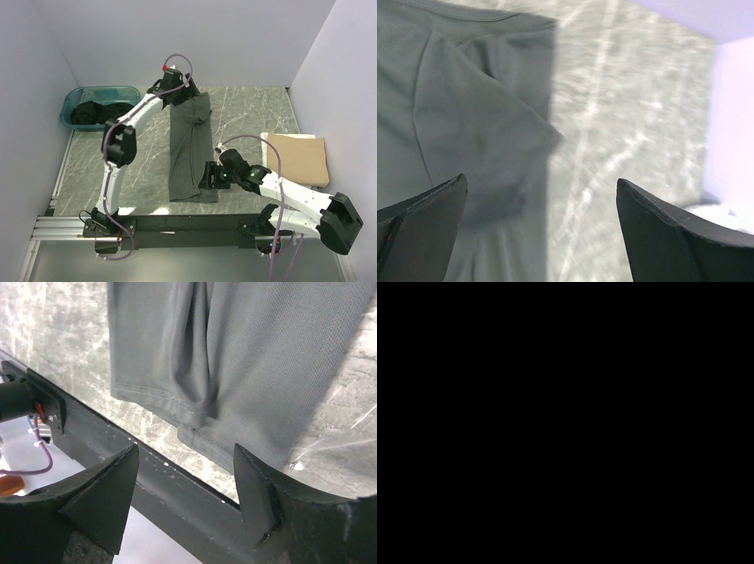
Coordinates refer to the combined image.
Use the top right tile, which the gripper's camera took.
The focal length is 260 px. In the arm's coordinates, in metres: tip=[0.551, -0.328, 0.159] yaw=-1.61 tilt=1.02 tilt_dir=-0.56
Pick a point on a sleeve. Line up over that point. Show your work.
Sleeve: pixel (472, 123)
Spot straight below the gripper: (462, 164)
Offset right in the picture: about 0.009 m
Offset up in the picture: about 0.039 m
Picture right, in the arm's axes = (cos(yaw), sin(yaw)) = (cos(-1.61), sin(-1.61)) = (-0.039, -0.999)
Picture up, in the arm's axes = (-sin(yaw), cos(yaw)) = (0.999, -0.039)
Move = offset right * picture right + offset up * picture up = 0.009 * (-0.039, -0.999) + 0.039 * (0.999, -0.039) = (0.039, -0.011) m
Target = tip + move = (0.551, -0.328) + (0.039, -0.011) = (0.590, -0.339) m
Distance to move = sqrt(0.039^2 + (-0.011)^2) = 0.041 m
Lined up before moving (within 0.02 m)? 0.041 >= 0.02, so no
